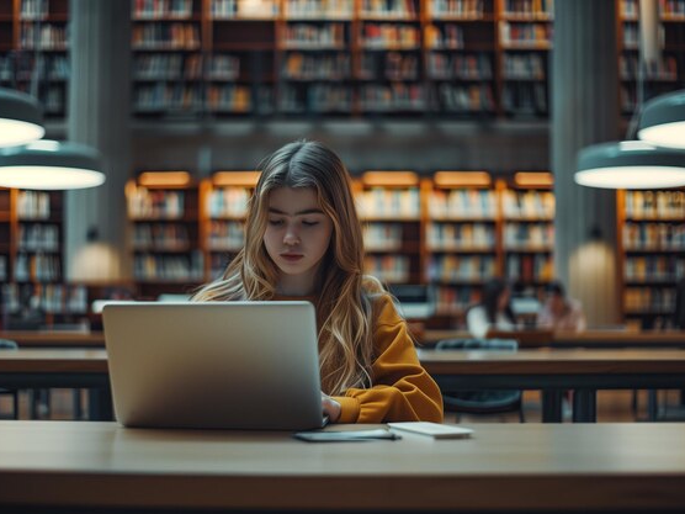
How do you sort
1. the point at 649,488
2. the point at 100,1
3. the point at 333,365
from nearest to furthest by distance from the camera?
the point at 649,488 < the point at 333,365 < the point at 100,1

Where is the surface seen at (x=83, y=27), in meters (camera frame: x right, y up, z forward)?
(-2.42, 2.14, 8.59)

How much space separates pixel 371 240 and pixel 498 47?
2417mm

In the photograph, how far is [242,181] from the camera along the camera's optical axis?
9.38 meters

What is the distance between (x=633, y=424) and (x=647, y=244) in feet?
26.8

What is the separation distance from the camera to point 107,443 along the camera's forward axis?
1290mm

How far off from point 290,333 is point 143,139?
8.89 metres

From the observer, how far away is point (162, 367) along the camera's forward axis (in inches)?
55.7

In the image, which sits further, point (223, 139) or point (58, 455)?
point (223, 139)

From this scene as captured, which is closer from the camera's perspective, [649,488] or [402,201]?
[649,488]

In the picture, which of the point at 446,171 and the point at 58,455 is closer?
the point at 58,455

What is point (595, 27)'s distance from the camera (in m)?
8.31

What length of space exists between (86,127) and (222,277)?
22.5 ft

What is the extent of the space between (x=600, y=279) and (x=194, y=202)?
4106mm

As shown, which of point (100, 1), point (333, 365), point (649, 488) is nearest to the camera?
point (649, 488)

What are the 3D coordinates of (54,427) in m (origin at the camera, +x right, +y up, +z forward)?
(-0.45, -0.27, 1.45)

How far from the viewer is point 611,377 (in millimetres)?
2794

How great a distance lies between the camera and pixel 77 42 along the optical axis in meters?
8.59

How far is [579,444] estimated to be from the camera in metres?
1.28

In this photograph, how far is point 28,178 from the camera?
17.7 ft

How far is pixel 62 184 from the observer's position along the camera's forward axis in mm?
5619

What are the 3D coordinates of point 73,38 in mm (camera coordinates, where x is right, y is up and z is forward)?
(-2520, 2041, 8622)

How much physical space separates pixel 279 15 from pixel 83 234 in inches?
121
